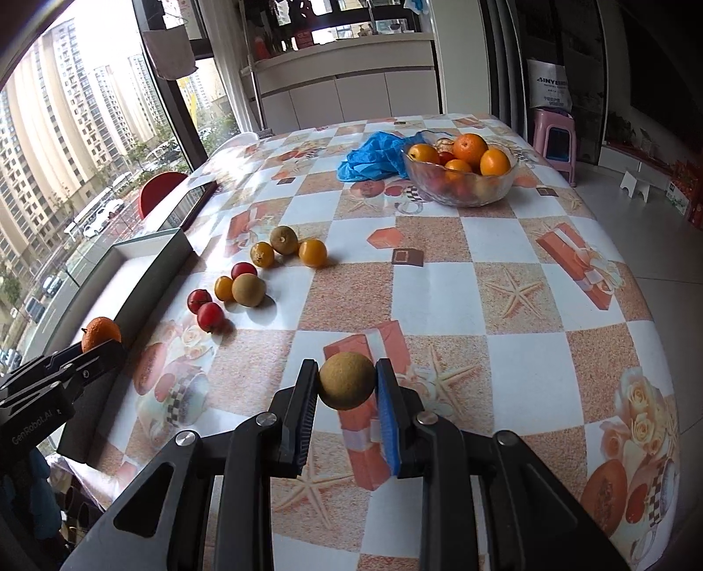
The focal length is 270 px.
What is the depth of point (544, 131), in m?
0.988
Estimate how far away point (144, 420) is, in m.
0.157
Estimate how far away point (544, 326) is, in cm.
14.7
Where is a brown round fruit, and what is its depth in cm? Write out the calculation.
Pixel: (284, 240)
Edge pixels: (269, 240), (298, 240)
Size in the image = 298 - 269 = 29 px
True size ~ 2.6 cm
Depth = focal length * true size / size in the image = 270 * 2.6 / 29 = 24.2 cm
